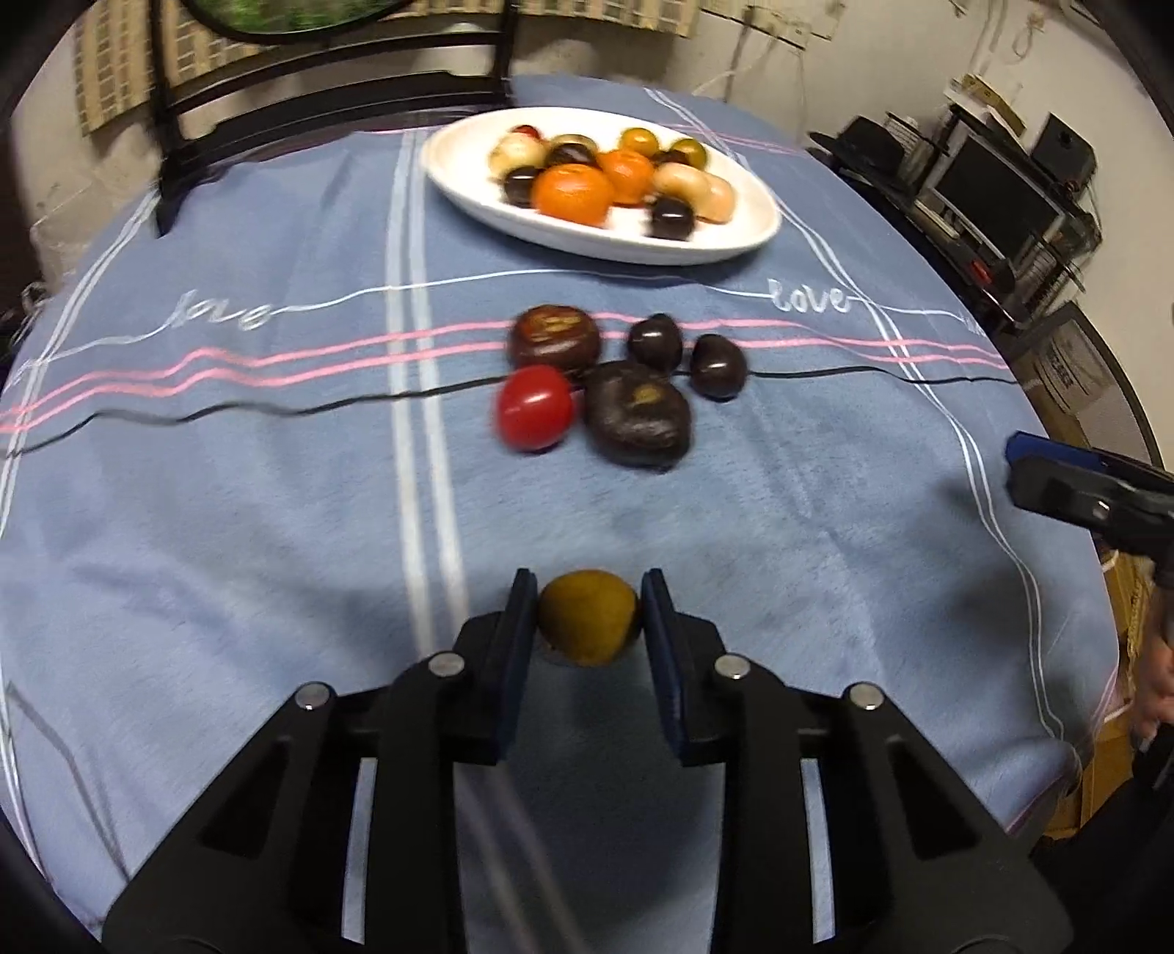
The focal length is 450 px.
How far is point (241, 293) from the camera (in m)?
0.187
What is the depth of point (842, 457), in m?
0.200
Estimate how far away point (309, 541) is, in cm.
13.9
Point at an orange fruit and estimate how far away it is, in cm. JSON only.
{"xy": [572, 194], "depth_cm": 21.5}
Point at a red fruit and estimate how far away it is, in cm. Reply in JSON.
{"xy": [536, 405], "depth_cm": 16.0}
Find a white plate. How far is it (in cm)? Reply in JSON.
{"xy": [458, 150], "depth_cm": 26.7}
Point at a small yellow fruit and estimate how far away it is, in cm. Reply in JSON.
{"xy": [588, 621], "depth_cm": 10.7}
